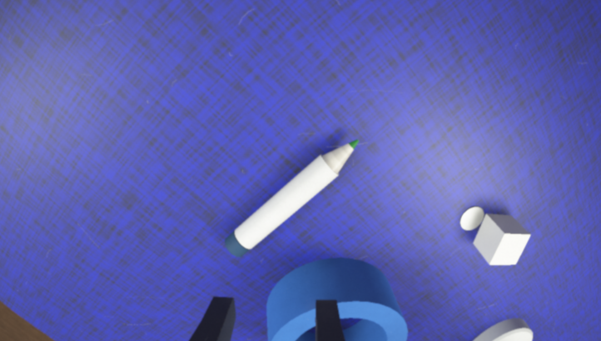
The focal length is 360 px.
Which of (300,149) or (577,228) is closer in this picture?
(300,149)

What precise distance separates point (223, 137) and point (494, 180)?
0.679 feet

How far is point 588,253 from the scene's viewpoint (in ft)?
1.043

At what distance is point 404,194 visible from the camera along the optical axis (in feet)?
0.836

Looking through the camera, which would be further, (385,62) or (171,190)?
(171,190)

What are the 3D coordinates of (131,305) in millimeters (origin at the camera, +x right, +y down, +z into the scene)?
(-148, 117, 278)

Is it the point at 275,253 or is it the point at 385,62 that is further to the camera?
the point at 275,253

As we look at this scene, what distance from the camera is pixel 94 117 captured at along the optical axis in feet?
0.682

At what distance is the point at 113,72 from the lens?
198 mm

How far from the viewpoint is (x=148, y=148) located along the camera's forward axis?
0.221 m

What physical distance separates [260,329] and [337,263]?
10.2 centimetres

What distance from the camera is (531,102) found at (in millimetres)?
233

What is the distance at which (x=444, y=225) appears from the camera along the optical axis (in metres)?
0.271

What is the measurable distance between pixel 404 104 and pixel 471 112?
0.171 feet

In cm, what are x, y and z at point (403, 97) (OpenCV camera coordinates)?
(6.6, -4.7, 22.4)

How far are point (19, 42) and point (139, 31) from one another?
9.0 centimetres

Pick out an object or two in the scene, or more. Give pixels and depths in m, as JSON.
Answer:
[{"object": "coin", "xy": [471, 218], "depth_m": 0.269}, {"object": "marker", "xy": [288, 200], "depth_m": 0.228}, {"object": "block", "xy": [501, 239], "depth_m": 0.247}]

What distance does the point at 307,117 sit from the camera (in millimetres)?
224
